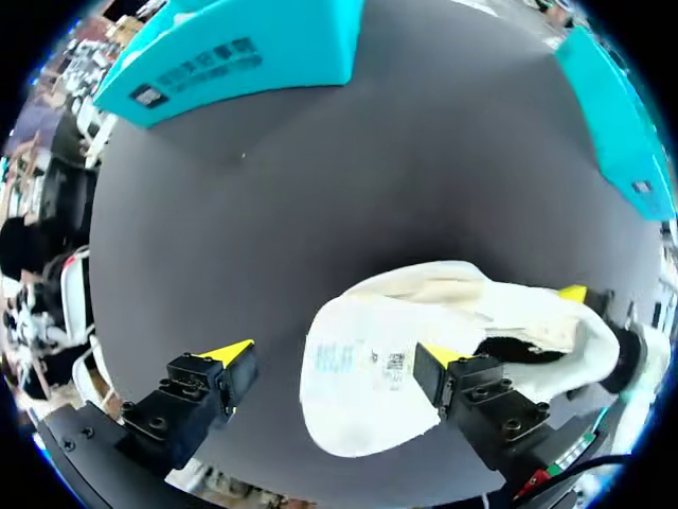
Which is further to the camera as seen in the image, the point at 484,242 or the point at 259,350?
the point at 259,350

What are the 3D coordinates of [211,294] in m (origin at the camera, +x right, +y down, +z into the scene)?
(-0.141, 0.038, 0.222)

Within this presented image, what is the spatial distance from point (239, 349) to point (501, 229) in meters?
0.23

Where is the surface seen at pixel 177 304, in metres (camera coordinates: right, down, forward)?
(-0.206, 0.058, 0.232)

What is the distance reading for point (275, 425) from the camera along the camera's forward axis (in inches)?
8.79

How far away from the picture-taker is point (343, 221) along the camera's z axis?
0.648 feet

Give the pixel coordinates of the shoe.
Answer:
(355,387)

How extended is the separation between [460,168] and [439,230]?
6.8 centimetres

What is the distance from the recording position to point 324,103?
192mm

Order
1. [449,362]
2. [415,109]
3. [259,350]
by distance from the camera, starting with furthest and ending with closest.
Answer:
1. [259,350]
2. [415,109]
3. [449,362]

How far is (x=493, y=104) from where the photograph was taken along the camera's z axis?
0.16m

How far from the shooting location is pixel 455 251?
18.5 cm

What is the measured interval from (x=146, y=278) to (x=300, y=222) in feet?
0.84

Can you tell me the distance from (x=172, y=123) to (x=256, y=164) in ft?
0.66

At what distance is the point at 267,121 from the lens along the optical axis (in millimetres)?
202

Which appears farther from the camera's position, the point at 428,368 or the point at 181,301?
the point at 181,301

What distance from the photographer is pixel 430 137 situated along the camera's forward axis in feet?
0.59

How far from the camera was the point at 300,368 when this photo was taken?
21.3 centimetres
